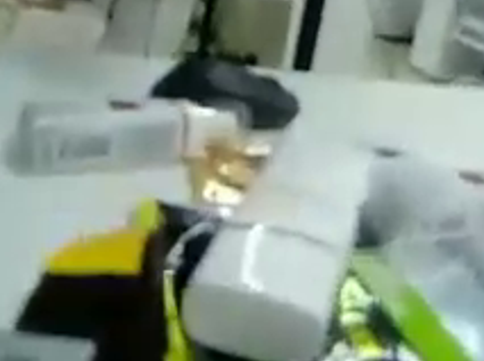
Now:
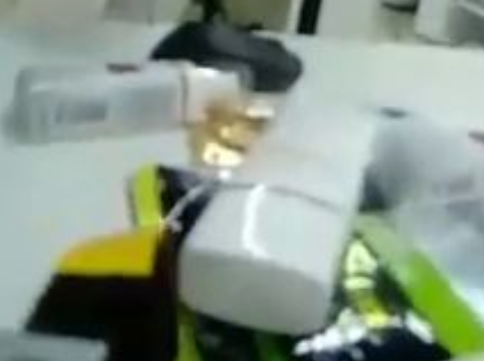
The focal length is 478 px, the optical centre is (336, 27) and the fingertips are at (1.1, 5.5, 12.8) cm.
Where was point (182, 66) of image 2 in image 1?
[182, 105]
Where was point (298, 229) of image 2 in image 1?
[295, 266]
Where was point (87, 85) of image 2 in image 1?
[90, 121]
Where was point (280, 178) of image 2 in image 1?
[278, 217]
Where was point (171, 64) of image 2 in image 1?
[171, 102]
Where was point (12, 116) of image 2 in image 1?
[15, 150]
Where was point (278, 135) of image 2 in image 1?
[275, 172]
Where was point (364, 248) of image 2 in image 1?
[358, 285]
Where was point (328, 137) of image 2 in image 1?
[323, 174]
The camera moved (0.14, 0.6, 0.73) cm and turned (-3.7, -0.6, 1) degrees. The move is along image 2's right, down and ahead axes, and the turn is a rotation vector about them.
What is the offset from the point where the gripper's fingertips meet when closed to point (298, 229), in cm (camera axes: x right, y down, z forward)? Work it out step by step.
In image 1: (295, 266)
Lens distortion: too large to triangulate
Depth ≈ 12.3 cm
Right of the camera ≈ -1.0 cm
Down from the camera ≈ 5.6 cm
Offset = (right, down, depth) - fingertips = (-1.0, 5.6, 12.3) - (1.1, 5.5, 12.8) = (-2.1, 0.1, -0.5) cm
Between the fingers? maybe
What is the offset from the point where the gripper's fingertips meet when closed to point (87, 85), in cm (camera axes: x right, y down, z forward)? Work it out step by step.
In image 1: (90, 121)
Lens distortion: large, but it mostly cancels out here
Corrected for the turn = (90, 121) rotated by (3.7, 0.6, -1) degrees = (100, 93)
Disparity in x = 100 - 87 = 13 px
Pixels from centre = 100 - 336 = -236 px
Depth = (focal length * move right - pixels from centre * move ahead) / disparity = (478 * 0.14 - (-236) * 0.73) / 13 = (66.92 - (-172.28)) / 13 = 239.2 / 13 = 18.4 cm
Right of the camera ≈ -10.7 cm
Down from the camera ≈ 2.5 cm
Offset = (right, down, depth) - fingertips = (-10.7, 2.5, 18.4) - (1.1, 5.5, 12.8) = (-11.8, -3.0, 5.6) cm
Between the fingers? no
